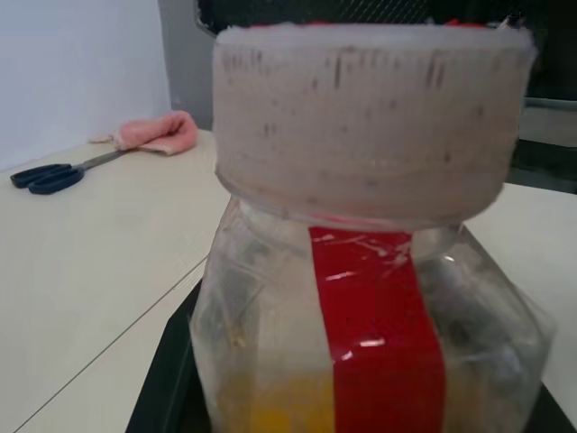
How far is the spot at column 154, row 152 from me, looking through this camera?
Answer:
Approx. 0.658 meters
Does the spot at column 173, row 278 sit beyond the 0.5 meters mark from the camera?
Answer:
Nope
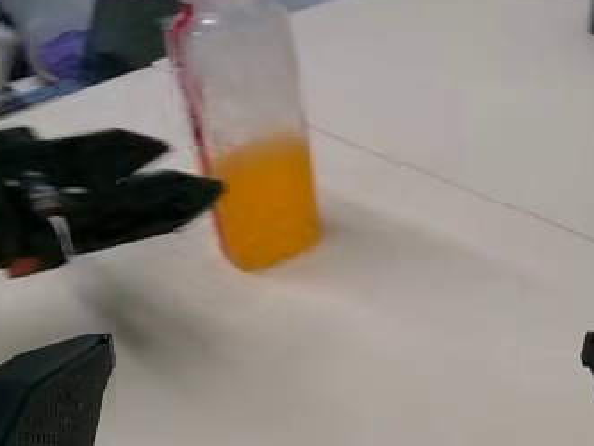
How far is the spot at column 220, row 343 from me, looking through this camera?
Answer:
Approx. 0.338 meters
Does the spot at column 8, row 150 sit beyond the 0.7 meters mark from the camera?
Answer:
Nope
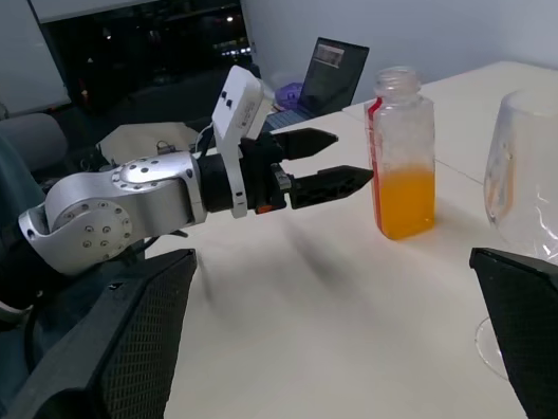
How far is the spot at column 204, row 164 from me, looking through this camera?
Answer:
Approx. 0.341 meters
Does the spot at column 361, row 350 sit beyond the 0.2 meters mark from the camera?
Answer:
Yep
